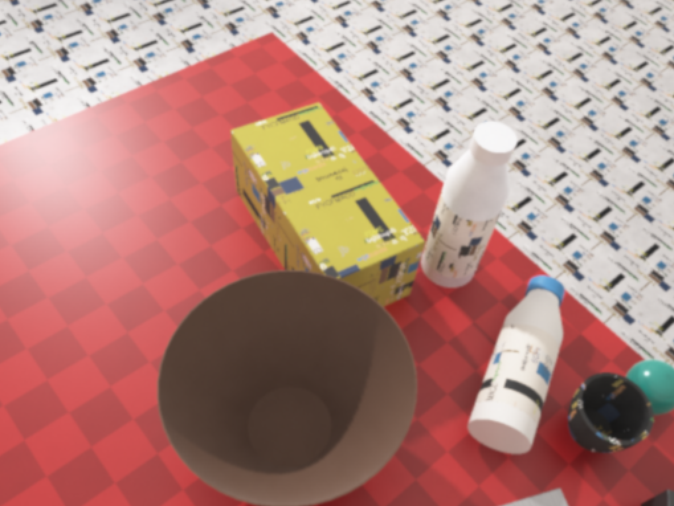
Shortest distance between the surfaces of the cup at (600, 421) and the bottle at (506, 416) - 19 millimetres
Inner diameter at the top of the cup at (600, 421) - 49 millimetres
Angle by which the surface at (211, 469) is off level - 64°
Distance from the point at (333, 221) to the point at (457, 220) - 94 millimetres
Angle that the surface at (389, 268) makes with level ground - 90°
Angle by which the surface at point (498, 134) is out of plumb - 90°
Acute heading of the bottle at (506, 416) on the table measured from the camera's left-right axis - 65°
